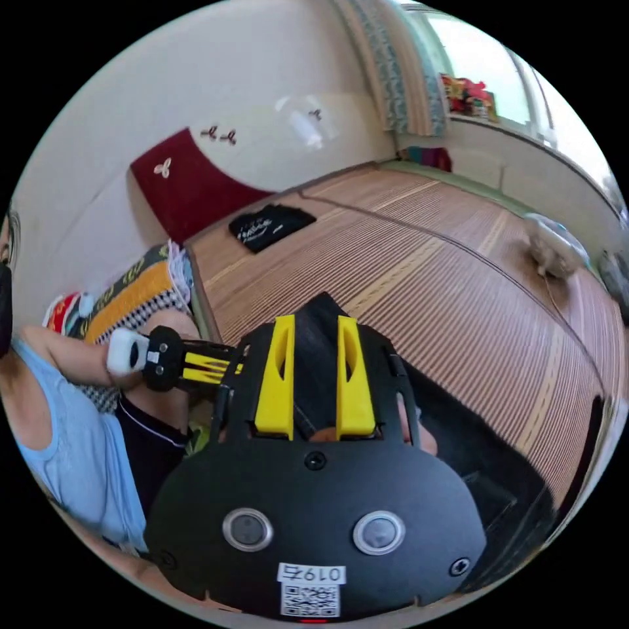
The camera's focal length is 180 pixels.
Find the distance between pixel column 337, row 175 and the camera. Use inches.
About 56.5 in.

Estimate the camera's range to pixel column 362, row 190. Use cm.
114.3 cm, roughly.

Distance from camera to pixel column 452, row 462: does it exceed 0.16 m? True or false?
true

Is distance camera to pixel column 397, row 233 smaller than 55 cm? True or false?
false

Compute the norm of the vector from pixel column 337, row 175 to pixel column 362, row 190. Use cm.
It comes to 53.8 cm.

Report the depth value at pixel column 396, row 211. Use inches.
I'd say 33.6 in.

